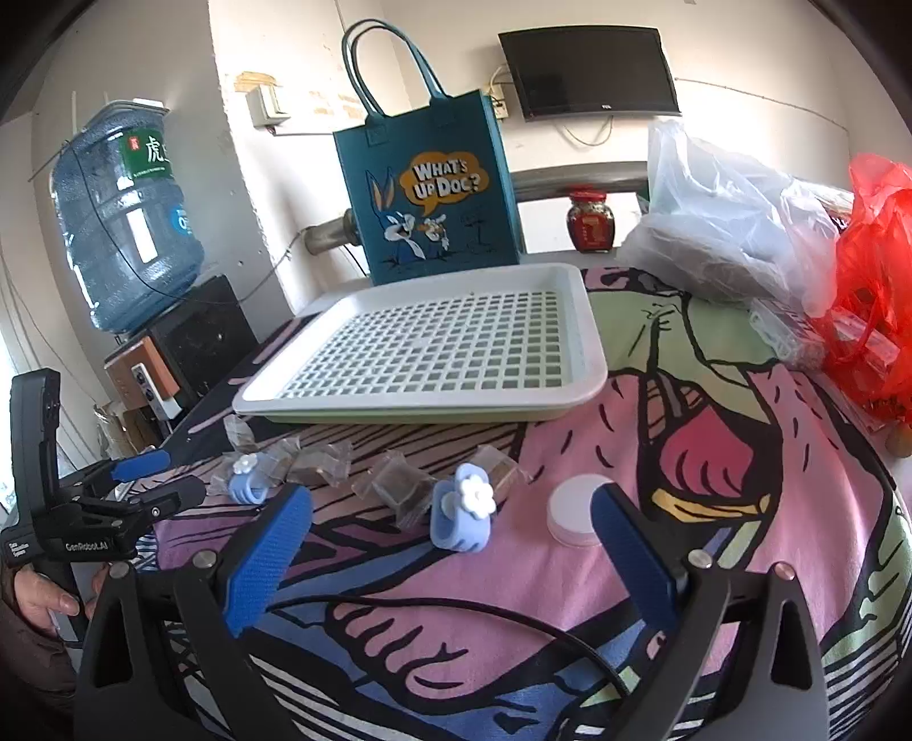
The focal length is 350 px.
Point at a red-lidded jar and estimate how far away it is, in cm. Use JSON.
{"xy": [590, 219], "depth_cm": 47.7}
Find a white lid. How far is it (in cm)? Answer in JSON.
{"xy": [568, 505], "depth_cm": 15.6}
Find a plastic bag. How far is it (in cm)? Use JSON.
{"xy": [729, 227], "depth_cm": 27.0}
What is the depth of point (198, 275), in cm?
50.1
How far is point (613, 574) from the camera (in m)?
0.128
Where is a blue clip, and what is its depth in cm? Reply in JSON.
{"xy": [463, 505], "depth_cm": 15.1}
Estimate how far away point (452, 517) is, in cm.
15.4
